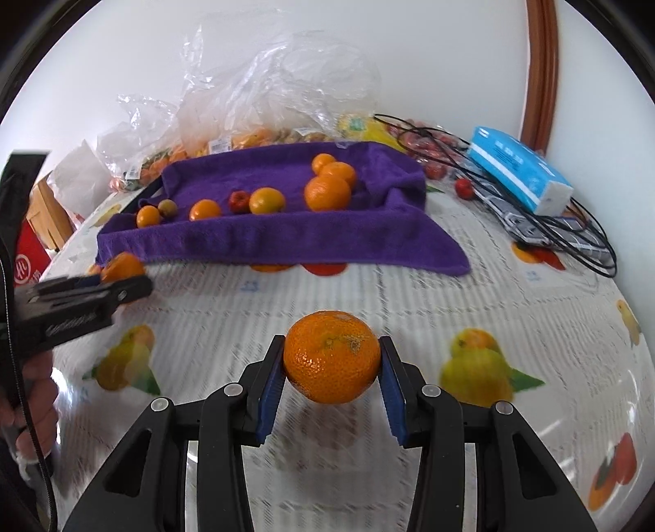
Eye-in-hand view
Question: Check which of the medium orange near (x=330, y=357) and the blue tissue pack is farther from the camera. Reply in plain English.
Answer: In this photo, of the medium orange near (x=330, y=357) and the blue tissue pack, the more distant one is the blue tissue pack.

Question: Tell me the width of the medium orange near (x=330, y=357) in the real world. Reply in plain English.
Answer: The medium orange near (x=330, y=357) is approximately 3.9 cm in width.

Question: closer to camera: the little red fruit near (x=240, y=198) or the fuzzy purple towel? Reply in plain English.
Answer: For the little red fruit near (x=240, y=198) versus the fuzzy purple towel, closer to the camera is the fuzzy purple towel.

